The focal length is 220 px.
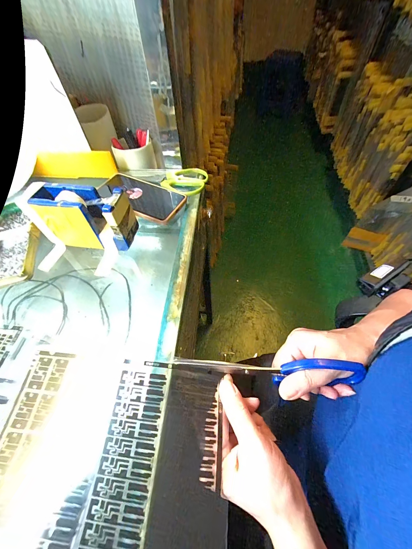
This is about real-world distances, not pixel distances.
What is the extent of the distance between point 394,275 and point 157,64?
1.491 ft

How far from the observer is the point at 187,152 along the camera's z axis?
476mm

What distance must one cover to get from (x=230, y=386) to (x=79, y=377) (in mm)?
154

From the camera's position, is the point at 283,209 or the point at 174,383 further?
the point at 283,209

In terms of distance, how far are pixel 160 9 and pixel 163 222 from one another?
0.863ft

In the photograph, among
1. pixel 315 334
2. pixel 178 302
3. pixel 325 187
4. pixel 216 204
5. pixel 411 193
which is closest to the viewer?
pixel 315 334

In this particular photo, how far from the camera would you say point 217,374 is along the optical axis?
0.23m

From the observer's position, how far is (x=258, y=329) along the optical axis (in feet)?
3.34

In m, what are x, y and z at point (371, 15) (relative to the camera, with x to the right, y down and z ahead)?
(0.921, -1.442, 1.243)

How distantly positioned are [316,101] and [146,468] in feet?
7.17

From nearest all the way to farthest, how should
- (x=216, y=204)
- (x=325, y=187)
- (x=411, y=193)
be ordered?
1. (x=411, y=193)
2. (x=216, y=204)
3. (x=325, y=187)

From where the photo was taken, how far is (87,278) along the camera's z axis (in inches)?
20.16

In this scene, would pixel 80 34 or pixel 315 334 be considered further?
pixel 80 34

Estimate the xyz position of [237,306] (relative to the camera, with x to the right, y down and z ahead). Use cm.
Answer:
(15.4, 15.6, 109.4)

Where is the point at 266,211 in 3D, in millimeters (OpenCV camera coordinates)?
(375, -389, 1384)

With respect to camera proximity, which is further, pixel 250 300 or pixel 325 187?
pixel 325 187

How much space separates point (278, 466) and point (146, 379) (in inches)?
5.26

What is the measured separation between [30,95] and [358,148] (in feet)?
4.57

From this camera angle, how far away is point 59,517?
0.588ft

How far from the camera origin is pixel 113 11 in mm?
338

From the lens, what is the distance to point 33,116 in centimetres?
37.7

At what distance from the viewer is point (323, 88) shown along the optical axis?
1.52 meters

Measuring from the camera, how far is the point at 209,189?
87.8 centimetres
